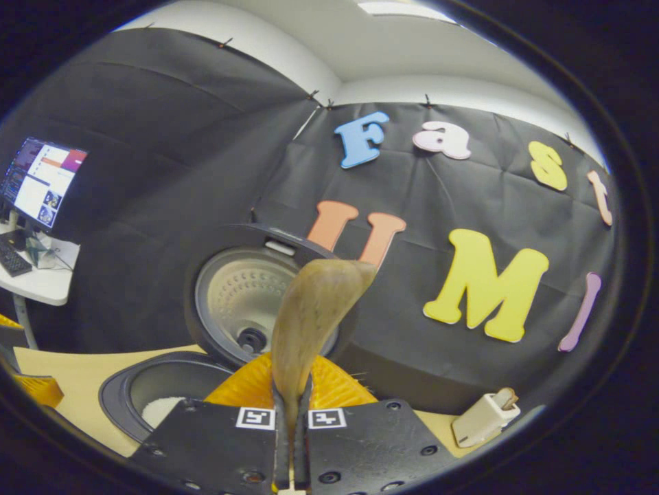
Q: distance from camera to the spot at (185,246)?
A: The camera is 59.4 cm from the spot at (185,246).
Q: how far is the spot at (399,115) from the spot at (185,246) in real life
A: That's roughly 83.8 cm.
Q: How far is the spot at (344,175) to the spot at (456,371)?
A: It comes to 69.7 cm.
